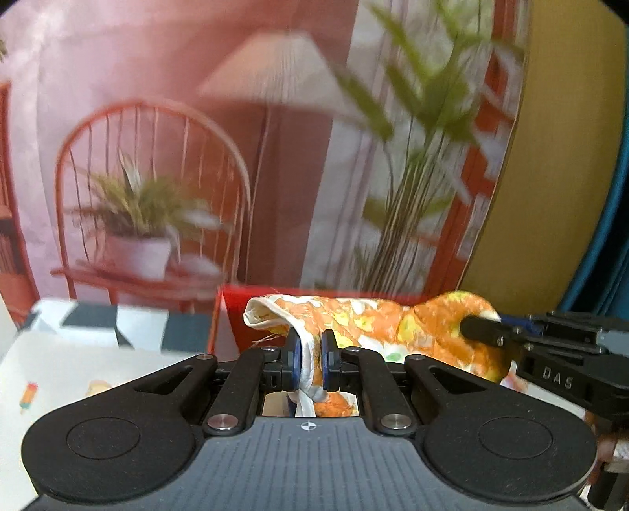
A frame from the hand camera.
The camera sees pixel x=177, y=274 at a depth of 540 millimeters.
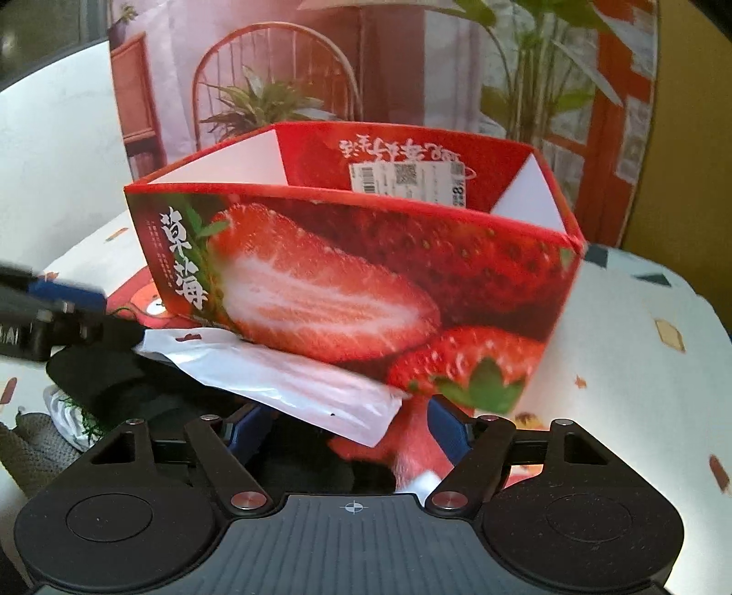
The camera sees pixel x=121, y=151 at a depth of 867 millimeters.
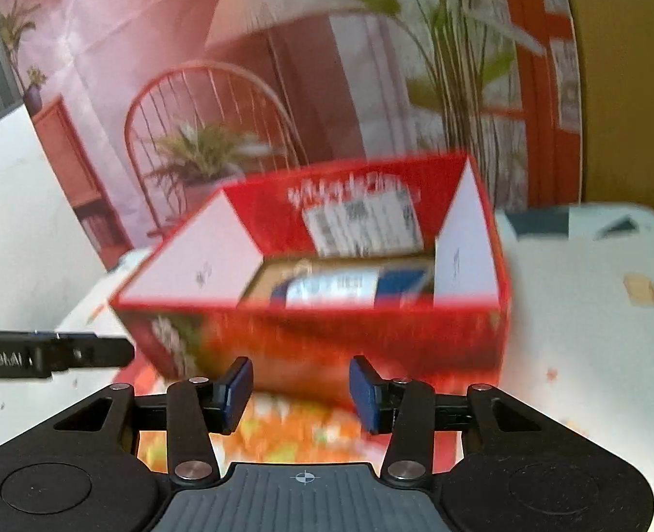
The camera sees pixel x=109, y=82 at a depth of 603 millimeters.
